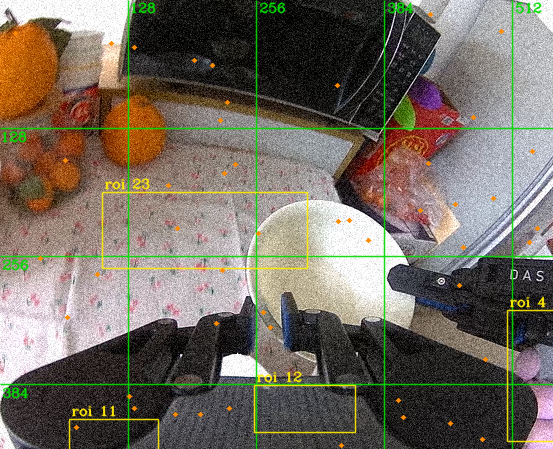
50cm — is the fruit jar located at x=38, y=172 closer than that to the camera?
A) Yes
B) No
A
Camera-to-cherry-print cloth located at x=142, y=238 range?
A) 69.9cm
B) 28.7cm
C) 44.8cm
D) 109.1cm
B
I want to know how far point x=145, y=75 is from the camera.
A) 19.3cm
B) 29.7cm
B
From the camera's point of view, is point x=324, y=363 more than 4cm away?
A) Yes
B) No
A
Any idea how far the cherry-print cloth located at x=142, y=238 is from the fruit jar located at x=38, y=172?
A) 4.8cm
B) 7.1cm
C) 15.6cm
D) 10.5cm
C
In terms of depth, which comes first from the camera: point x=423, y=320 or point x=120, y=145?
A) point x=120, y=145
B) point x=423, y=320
A
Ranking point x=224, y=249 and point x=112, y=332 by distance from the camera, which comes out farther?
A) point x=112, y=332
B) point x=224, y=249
B
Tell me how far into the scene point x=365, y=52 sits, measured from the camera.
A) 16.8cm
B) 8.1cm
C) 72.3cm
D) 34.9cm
D
